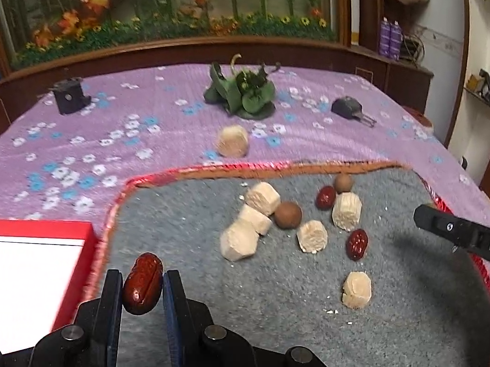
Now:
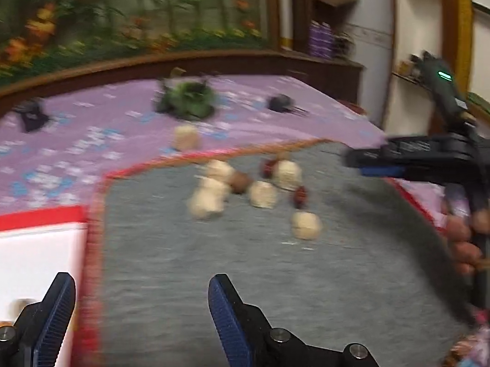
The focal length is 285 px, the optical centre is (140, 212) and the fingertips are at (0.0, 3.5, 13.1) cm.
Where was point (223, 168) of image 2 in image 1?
[267, 192]
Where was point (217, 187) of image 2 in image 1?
[255, 218]
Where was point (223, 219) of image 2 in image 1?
[256, 264]
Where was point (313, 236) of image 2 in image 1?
[361, 303]
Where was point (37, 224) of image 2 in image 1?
[38, 234]
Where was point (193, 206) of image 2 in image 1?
[222, 240]
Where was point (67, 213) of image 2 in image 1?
[70, 228]
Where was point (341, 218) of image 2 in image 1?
[399, 281]
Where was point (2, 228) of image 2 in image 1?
[2, 232]
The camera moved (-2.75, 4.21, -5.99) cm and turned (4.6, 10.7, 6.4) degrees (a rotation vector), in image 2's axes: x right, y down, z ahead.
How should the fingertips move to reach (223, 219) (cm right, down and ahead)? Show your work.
Same point in image 1: (256, 264)
Lens distortion: small
Without the rotation = (256, 264) rotated by (-4.6, -10.7, -6.4) degrees = (205, 274)
Parallax in y = 274 - 219 = 55 px
Pixels from centre = 274 - 212 = 62 px
Depth = (focal length · move down - pixels from centre · move ahead) / parallax = (285 · 4.21 - 62 · (-5.99)) / 55 = (1199.85 - (-371.38)) / 55 = 1571.23 / 55 = 28.6 cm
Right of the camera ≈ 8.6 cm
Down from the camera ≈ 0.7 cm
From the fingertips = (right, down, depth) - fingertips = (8.6, 0.7, 28.6) - (0.0, 3.5, 13.1) = (8.6, -2.8, 15.5) cm
Between the fingers? no
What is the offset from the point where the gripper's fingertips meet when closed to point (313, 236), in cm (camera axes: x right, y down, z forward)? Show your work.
Same point in image 1: (361, 303)
Lens distortion: too large to triangulate
Depth by eye ≈ 23.8 cm
Right of the camera ≈ 16.8 cm
Down from the camera ≈ 2.3 cm
From the fingertips = (right, down, depth) - fingertips = (16.8, 2.3, 23.8) - (0.0, 3.5, 13.1) = (16.8, -1.2, 10.7) cm
Between the fingers? no
